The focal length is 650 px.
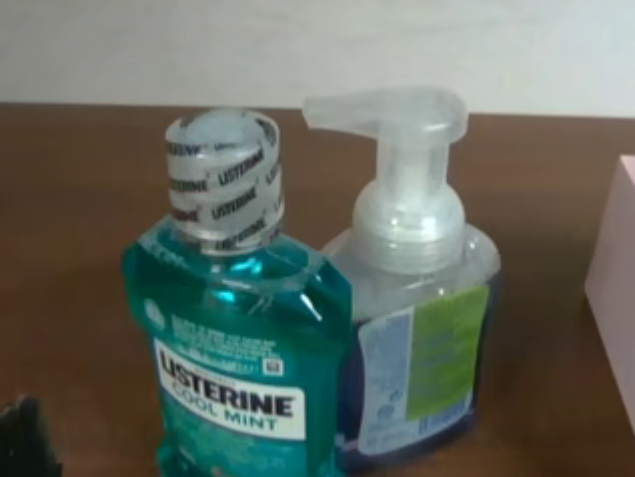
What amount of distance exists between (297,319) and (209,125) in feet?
0.20

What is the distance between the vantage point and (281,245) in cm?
19.8

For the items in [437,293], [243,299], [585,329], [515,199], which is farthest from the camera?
[515,199]

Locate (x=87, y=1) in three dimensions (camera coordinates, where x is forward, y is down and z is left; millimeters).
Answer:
(577, -209, 201)

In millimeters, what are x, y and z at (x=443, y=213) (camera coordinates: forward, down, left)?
(228, -9, -45)

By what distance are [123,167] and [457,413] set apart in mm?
345

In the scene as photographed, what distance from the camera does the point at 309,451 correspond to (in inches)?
8.88

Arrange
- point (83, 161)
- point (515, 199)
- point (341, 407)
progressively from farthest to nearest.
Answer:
point (83, 161), point (515, 199), point (341, 407)

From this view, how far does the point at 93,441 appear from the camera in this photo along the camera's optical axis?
1.023ft

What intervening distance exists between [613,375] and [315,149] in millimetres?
304

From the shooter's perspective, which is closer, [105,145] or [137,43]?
[105,145]

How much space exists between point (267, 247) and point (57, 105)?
19.92 inches

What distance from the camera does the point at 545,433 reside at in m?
0.30

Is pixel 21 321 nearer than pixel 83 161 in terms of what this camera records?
Yes

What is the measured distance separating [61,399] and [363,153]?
0.995 ft

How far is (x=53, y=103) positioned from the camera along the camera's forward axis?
63.2 cm

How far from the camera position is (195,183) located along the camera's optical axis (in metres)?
0.17

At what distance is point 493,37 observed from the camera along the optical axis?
571 mm

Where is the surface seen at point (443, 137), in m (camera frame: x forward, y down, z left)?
(0.211, -0.033, -0.042)

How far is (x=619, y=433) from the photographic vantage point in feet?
1.00

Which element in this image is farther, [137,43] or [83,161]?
[137,43]

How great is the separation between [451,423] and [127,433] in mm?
150

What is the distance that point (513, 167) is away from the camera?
0.52 m
